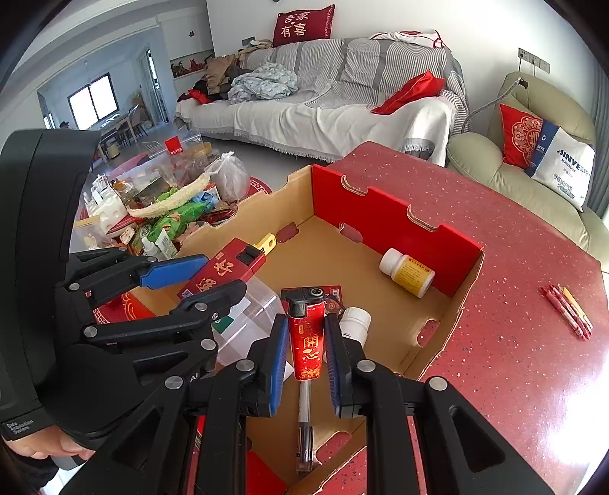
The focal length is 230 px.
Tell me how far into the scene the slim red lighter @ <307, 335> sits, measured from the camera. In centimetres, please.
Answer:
11.9 centimetres
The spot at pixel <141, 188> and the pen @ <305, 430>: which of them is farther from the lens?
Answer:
the spot at pixel <141, 188>
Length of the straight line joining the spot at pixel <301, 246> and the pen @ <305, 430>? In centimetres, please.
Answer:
23.0 centimetres
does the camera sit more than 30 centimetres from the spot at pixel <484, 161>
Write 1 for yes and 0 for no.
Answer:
1
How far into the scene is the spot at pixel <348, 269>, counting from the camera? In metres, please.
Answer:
0.291 metres
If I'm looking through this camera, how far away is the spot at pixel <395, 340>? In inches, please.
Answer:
8.8 inches
